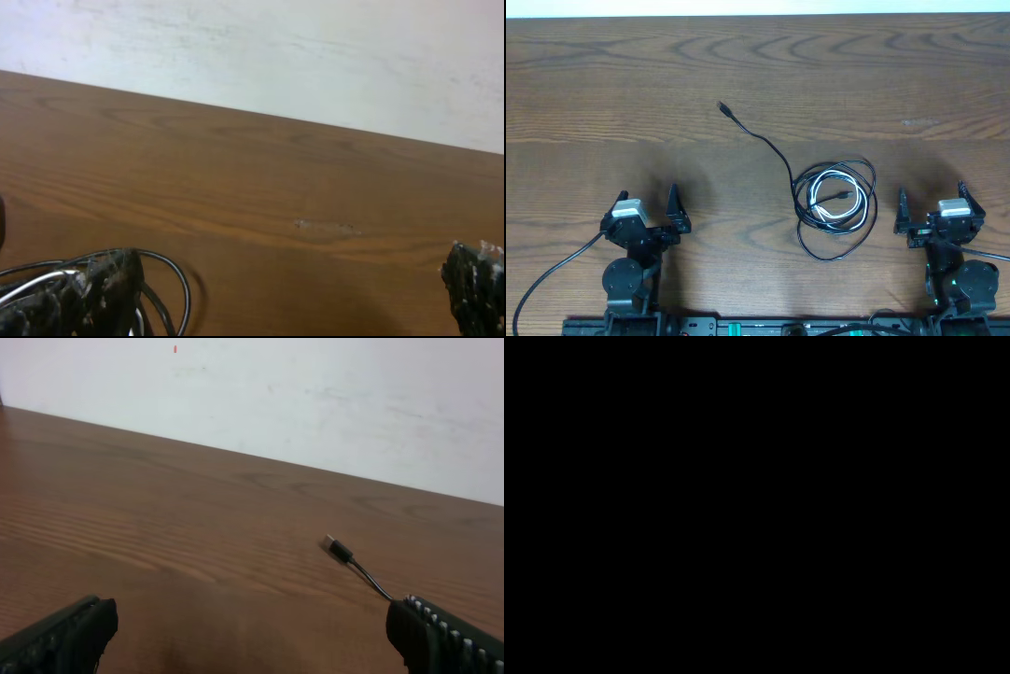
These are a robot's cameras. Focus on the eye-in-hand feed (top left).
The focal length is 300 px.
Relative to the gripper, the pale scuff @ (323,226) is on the right.
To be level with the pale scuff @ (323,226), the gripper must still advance 8.8 inches.
